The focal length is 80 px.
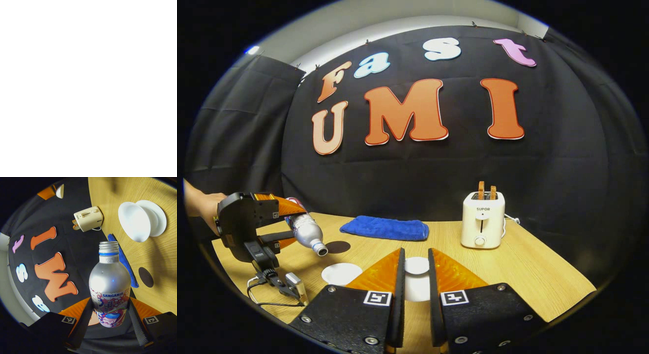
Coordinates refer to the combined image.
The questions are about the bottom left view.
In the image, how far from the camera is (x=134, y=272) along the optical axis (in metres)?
0.30

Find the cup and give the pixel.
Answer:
(134, 222)

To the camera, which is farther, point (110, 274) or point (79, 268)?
point (79, 268)

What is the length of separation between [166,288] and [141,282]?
15.0 cm

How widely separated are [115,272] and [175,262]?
124mm

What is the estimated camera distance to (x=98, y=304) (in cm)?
9.8

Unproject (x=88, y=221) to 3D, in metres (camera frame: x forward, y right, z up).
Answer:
(0.388, -0.018, 0.281)

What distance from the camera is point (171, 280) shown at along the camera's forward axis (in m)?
0.10

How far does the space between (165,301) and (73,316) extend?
0.25 m

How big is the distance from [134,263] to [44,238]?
0.71m

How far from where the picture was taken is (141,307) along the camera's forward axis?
0.07 m

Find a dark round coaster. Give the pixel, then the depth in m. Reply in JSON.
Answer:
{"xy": [146, 277], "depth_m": 0.216}

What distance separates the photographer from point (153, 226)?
0.07 m

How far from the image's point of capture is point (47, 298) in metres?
0.59

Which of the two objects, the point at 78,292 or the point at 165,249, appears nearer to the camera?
the point at 165,249

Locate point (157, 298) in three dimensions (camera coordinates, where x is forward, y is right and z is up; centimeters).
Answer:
(16.7, 22.7, -13.2)

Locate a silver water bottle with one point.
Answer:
(109, 280)

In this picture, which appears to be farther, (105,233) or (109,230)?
(105,233)

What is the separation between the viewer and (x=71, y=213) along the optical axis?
1.616 ft

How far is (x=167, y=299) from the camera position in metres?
0.11
